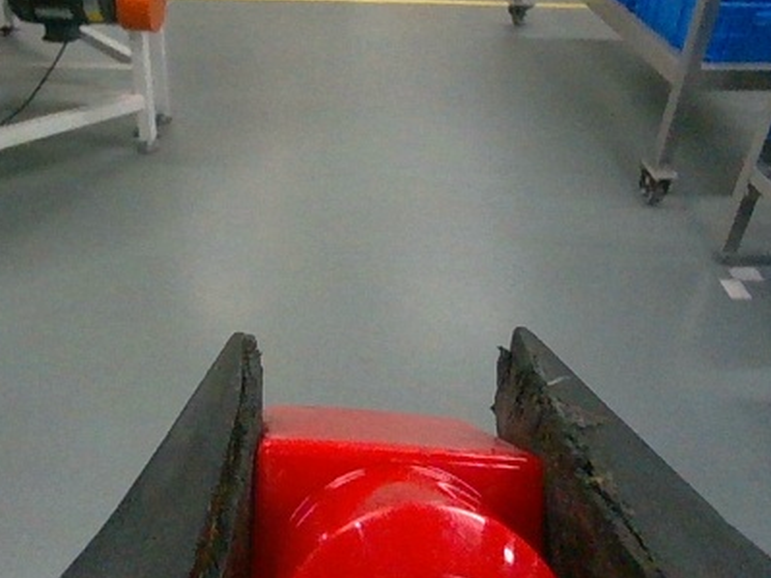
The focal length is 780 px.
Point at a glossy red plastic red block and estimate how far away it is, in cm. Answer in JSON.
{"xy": [397, 524], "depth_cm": 7.0}
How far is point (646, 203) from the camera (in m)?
2.107
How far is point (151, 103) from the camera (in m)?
2.254
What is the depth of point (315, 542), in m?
0.073
